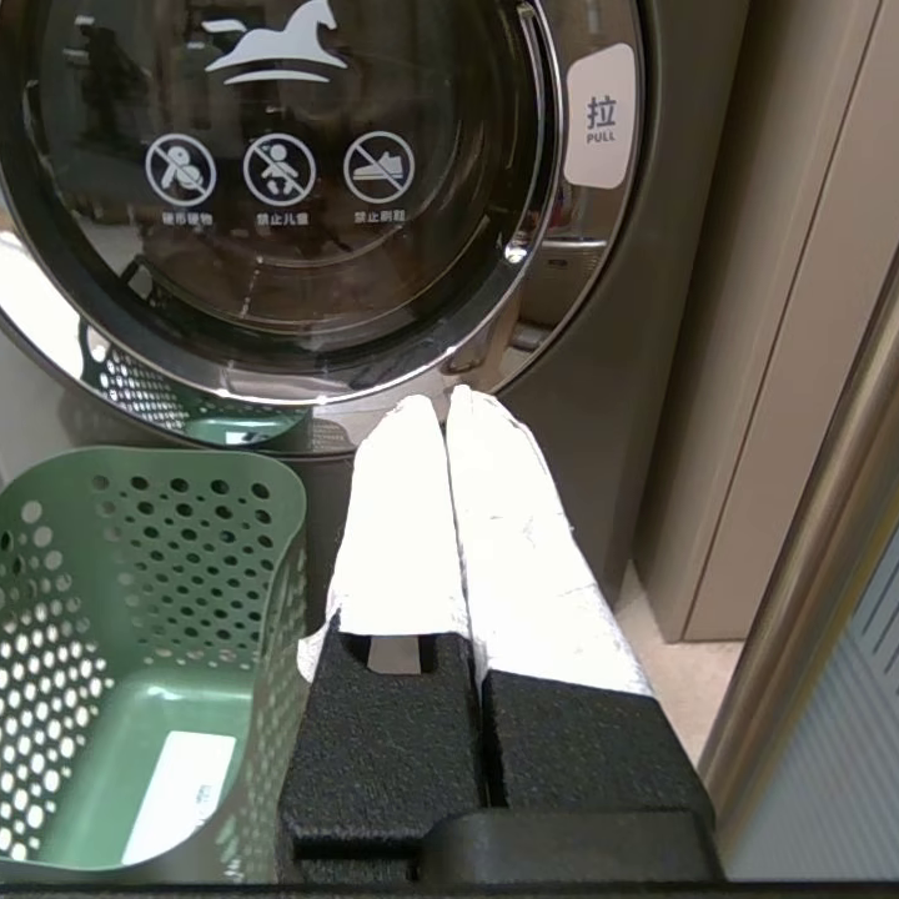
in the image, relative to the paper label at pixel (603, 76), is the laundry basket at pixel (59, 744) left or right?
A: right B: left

B: left

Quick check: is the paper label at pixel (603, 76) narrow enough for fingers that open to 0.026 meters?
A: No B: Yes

A: No

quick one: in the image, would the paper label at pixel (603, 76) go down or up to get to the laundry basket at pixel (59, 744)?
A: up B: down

B: down

